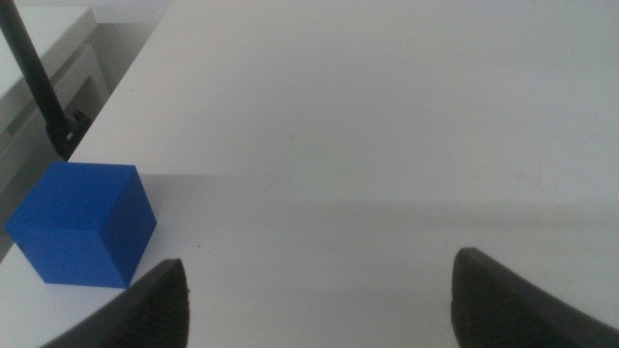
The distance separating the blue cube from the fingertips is fifteen centimetres.
